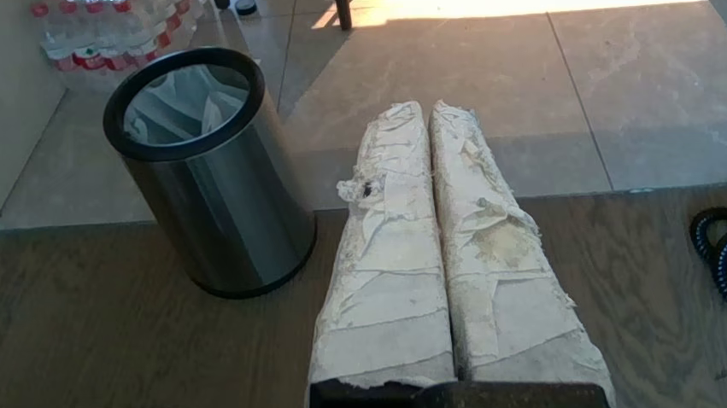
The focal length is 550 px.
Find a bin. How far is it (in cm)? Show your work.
Location: (249, 224)
Endpoints: (157, 60), (288, 279)
Apparent span = √((288 - 157)² + (279 - 60)²) = 255 px
Actual span ≈ 37.8 cm
Distance from the camera = focal length · actual span / apparent span = 550 · 37.8 / 255 = 81.5 cm
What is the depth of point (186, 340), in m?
0.830
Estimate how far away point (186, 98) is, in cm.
77.9
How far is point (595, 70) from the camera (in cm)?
113.5
